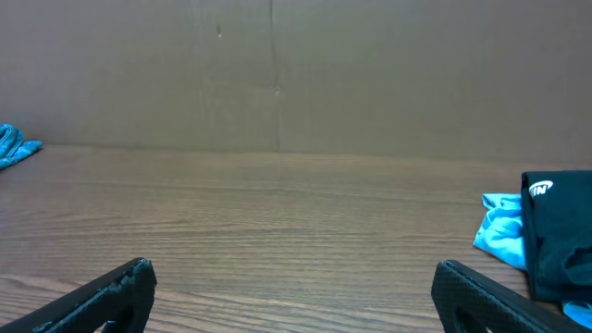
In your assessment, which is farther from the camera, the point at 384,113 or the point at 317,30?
the point at 384,113

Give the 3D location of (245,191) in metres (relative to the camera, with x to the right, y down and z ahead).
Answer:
(-0.080, 0.045, 0.505)

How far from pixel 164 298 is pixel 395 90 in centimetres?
49.5

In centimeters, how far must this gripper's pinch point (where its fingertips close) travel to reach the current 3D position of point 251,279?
25.9

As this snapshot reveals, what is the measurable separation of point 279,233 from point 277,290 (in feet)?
0.315

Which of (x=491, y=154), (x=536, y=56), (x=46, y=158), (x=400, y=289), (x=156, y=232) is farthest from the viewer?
(x=46, y=158)

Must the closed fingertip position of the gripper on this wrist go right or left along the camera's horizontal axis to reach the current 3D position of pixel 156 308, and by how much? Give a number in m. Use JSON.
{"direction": "left", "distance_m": 0.138}

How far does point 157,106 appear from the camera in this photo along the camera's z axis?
0.641m

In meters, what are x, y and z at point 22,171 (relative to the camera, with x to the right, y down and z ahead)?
(-0.544, 0.013, 0.597)

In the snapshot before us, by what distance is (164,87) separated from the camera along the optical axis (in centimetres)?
62.0

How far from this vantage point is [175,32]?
568mm

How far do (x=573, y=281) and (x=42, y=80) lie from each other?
3.043 ft

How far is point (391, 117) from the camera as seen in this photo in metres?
0.581

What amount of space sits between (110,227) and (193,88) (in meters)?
0.314

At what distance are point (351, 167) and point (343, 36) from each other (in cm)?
23.9

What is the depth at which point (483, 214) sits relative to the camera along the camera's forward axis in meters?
0.432

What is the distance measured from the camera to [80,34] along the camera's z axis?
59.4 cm

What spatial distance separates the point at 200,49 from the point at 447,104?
479 mm

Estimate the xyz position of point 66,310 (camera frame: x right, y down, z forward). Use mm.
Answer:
(-46, 30, 61)

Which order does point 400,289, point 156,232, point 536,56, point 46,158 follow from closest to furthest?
point 400,289 → point 156,232 → point 536,56 → point 46,158

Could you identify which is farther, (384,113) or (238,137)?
(238,137)

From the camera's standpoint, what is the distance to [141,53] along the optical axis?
0.594m

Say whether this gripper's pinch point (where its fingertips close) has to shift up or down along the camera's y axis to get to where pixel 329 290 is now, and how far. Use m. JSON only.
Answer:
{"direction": "down", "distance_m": 0.098}

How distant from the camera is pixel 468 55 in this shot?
0.516 m

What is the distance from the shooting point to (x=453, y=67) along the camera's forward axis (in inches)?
20.75

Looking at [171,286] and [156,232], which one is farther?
[156,232]

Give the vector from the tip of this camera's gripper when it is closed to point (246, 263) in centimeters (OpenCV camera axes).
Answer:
(-5.5, 8.1, 26.0)
